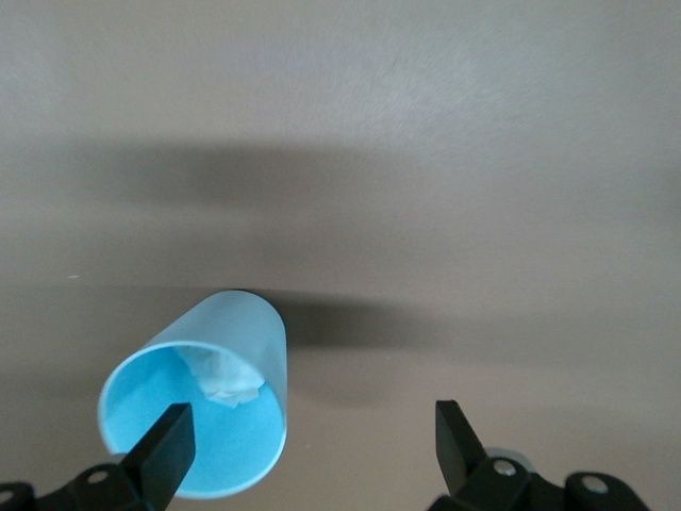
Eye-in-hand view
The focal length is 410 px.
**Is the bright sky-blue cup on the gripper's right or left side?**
left

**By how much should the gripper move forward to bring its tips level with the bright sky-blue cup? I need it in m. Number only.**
0.038

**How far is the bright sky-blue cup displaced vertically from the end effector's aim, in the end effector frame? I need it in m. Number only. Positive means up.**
-0.037

